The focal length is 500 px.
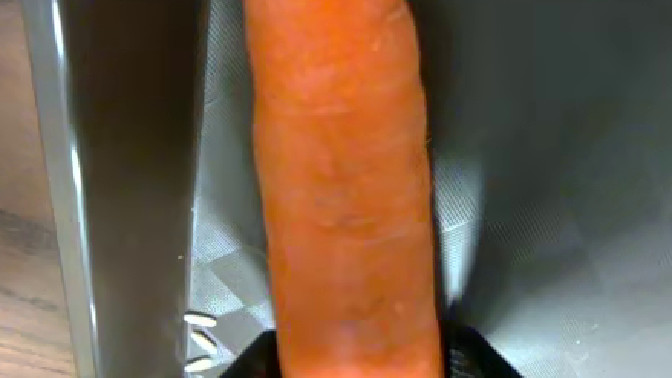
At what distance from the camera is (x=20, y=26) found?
7.5cm

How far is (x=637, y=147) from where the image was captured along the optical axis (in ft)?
0.224

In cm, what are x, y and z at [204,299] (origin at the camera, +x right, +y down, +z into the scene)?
(-2.6, 2.2, 10.3)

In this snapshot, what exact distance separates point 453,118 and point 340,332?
35 mm

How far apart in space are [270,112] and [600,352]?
7.7 centimetres

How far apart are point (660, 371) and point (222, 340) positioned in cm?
8.8

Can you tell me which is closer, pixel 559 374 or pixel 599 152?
pixel 599 152

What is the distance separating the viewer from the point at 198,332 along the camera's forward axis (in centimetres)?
10.9

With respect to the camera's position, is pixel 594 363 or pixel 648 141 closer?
pixel 648 141

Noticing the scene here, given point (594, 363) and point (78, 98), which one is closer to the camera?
point (78, 98)

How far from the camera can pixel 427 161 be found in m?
0.073

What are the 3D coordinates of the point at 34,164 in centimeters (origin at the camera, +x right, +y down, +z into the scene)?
(-5.2, -0.4, 9.0)

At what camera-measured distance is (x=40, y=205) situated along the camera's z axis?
0.095 metres

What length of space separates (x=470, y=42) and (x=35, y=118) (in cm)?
7.0

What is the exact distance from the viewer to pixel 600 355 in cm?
9.2

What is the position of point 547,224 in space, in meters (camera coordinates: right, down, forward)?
(0.035, 0.006, 0.079)

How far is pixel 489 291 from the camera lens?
3.51 inches

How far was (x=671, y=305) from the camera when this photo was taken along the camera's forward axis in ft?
0.271

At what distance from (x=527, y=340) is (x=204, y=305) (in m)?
0.064

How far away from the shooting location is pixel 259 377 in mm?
75

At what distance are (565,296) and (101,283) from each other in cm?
8.2
